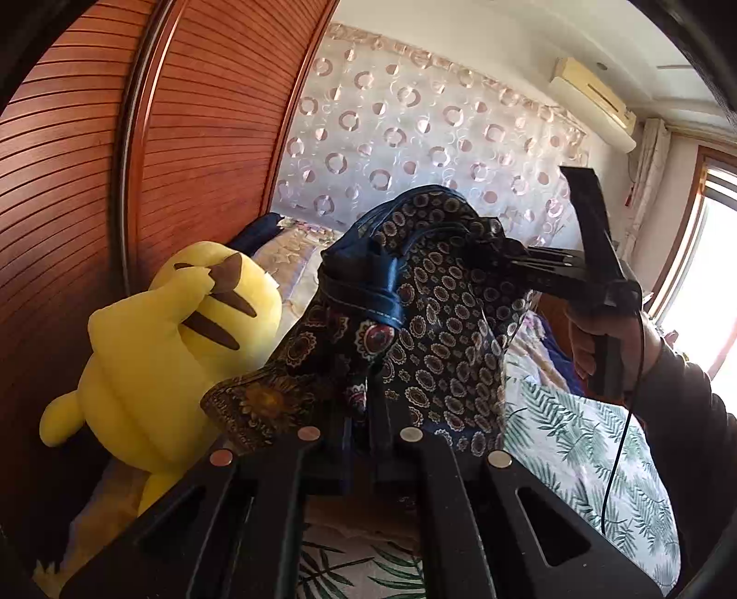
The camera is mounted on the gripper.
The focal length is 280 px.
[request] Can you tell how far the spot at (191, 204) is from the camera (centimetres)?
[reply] 52.2 centimeters.
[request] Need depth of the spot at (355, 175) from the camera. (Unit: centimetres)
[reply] 172.4 centimeters.
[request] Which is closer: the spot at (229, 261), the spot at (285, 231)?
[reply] The spot at (229, 261).
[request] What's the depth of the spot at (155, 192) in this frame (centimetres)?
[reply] 38.2 centimeters.
